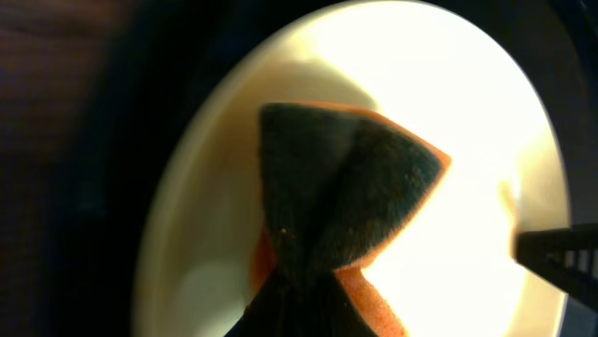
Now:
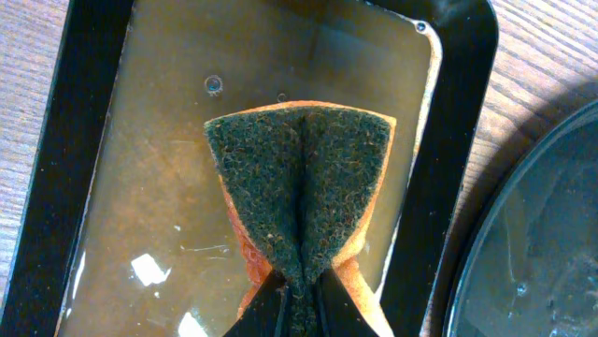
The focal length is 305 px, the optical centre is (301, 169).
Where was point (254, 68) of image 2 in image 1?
out of view
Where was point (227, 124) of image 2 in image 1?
moved
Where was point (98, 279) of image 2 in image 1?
out of view
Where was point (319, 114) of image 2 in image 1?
moved
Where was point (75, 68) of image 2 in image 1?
out of view
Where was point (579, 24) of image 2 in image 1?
out of view
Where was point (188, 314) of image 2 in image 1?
out of view
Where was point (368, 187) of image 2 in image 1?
moved
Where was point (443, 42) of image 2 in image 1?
out of view
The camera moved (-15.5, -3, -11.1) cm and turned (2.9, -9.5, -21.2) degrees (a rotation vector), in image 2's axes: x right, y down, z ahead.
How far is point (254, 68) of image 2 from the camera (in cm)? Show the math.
Match in image 1: out of view, so can't triangulate
Depth: about 16.3 cm
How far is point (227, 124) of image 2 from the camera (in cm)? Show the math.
Match in image 1: it moved, so can't triangulate
Depth: about 9.0 cm
